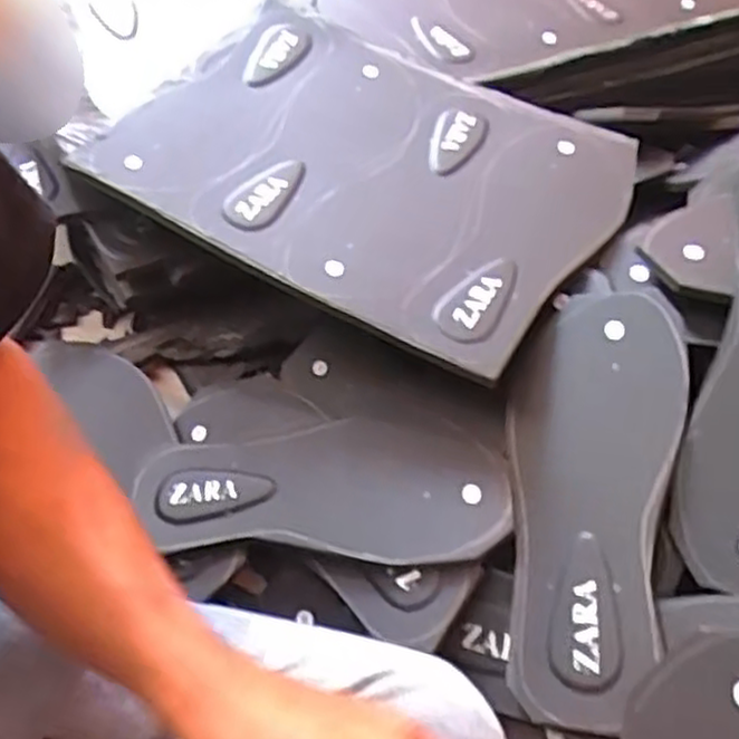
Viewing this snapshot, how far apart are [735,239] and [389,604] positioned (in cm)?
30.3

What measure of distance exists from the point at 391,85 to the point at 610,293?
0.868 ft

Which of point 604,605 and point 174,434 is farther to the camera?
point 174,434

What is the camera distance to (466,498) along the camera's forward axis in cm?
50.7

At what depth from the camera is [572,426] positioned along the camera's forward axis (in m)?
0.51

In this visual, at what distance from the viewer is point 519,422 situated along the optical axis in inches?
20.77

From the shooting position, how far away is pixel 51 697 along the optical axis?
0.41 metres

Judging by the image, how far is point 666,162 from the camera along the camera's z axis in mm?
664

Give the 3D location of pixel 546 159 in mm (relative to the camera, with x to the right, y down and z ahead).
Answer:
(132, -158, 598)

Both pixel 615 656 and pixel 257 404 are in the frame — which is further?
pixel 257 404

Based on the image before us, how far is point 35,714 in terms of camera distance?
0.40 m

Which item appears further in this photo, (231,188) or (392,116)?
(392,116)

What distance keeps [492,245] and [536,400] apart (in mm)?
106

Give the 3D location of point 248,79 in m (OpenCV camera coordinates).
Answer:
(-0.100, -0.238, 0.647)

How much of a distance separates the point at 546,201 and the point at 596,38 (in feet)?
0.82

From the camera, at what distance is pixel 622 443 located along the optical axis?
494mm

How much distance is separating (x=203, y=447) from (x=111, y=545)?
212mm

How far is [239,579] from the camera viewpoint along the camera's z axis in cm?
57.0

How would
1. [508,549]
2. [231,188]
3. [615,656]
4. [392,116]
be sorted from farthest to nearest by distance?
[392,116] > [231,188] > [508,549] > [615,656]

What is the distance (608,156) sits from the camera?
597 mm

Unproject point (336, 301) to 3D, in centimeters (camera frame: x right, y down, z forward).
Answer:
(-2.1, -4.4, 52.3)

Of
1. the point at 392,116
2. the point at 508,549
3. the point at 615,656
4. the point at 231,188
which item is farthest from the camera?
the point at 392,116

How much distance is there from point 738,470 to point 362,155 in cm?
33.5
